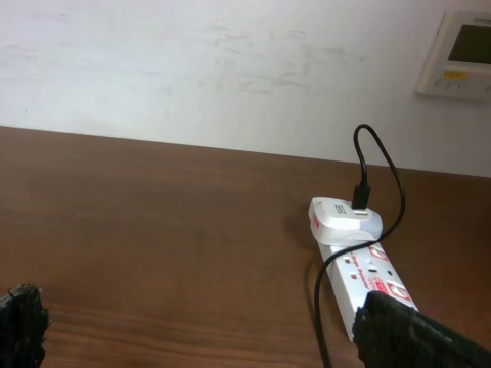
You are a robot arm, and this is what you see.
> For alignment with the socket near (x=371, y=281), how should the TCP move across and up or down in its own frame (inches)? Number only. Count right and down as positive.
6.2, 5.7
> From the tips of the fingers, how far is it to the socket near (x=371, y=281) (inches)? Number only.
11.0
